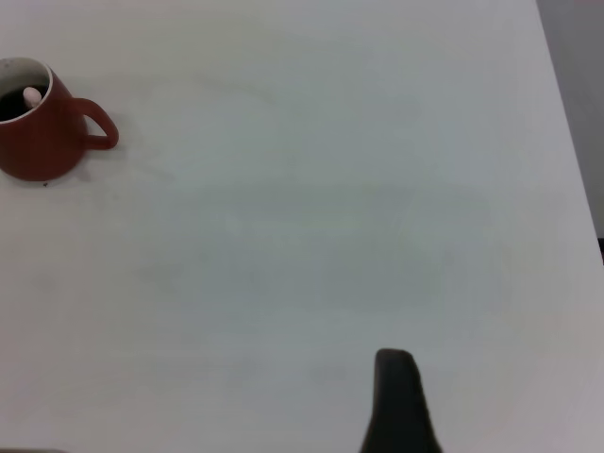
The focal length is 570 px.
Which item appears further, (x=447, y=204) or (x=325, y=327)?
(x=447, y=204)

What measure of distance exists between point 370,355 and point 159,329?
180 mm

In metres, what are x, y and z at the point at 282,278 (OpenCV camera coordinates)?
(-0.013, 0.043, 0.515)

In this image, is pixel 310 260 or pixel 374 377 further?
pixel 310 260

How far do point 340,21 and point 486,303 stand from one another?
1.232 ft

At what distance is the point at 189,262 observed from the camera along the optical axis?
521mm

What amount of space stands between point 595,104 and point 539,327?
0.48 meters

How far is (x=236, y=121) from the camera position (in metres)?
0.60

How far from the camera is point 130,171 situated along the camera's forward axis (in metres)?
0.57

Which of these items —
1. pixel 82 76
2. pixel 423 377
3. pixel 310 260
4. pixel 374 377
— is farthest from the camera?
pixel 82 76

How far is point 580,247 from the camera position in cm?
53.5

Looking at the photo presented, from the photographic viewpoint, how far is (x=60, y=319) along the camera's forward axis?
19.41 inches

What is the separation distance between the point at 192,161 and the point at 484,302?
309 mm

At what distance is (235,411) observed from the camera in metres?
0.46

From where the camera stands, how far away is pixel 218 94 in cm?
62.1

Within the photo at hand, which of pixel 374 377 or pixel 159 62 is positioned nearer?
pixel 374 377

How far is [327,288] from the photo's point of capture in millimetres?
511

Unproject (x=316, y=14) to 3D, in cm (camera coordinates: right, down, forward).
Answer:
(2.3, -25.8, 68.6)

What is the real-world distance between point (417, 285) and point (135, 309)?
0.25m

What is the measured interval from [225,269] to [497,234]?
256 millimetres

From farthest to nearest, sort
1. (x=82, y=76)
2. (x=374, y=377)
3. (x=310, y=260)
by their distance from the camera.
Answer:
1. (x=82, y=76)
2. (x=310, y=260)
3. (x=374, y=377)

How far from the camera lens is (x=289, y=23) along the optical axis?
679mm

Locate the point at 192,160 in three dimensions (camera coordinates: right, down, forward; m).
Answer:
(-0.104, -0.071, 0.578)
